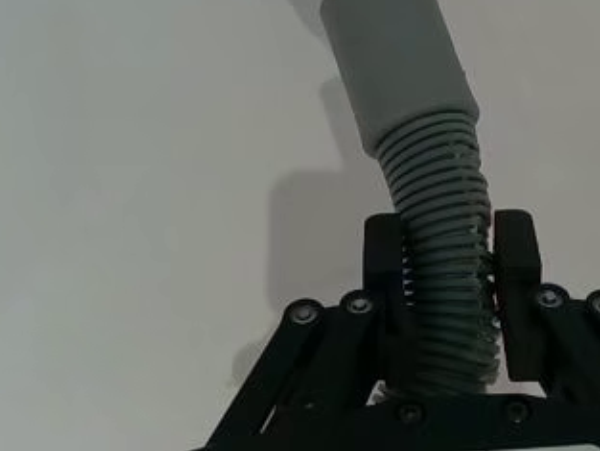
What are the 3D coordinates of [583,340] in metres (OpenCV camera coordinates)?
(0.054, 0.022, 0.141)

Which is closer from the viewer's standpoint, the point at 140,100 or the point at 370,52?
the point at 370,52

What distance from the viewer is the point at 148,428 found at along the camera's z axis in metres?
0.236

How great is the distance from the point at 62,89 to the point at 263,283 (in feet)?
0.342

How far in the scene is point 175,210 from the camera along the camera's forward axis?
0.276 m

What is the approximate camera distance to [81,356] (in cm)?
24.3

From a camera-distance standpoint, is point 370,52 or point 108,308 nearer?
point 370,52

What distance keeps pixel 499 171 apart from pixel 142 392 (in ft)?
0.535

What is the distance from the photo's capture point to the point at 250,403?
0.137 metres

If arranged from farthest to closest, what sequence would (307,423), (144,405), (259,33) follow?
(259,33), (144,405), (307,423)

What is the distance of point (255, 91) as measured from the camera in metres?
0.303

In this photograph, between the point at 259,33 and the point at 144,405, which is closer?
the point at 144,405

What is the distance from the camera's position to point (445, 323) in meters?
0.162

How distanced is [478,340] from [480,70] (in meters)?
0.198

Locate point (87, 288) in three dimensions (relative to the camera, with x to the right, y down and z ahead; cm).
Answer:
(-6.6, 1.9, 25.5)

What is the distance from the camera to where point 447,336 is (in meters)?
0.161

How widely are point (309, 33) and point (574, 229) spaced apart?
5.46 inches

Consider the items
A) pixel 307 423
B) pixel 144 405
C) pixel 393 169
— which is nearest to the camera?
pixel 307 423

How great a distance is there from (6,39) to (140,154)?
69 mm

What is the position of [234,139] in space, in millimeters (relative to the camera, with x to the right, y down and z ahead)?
(-24, -33, 292)

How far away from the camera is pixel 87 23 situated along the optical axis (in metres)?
0.304

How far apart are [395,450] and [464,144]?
80 mm

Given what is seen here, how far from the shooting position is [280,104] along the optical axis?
11.91 inches
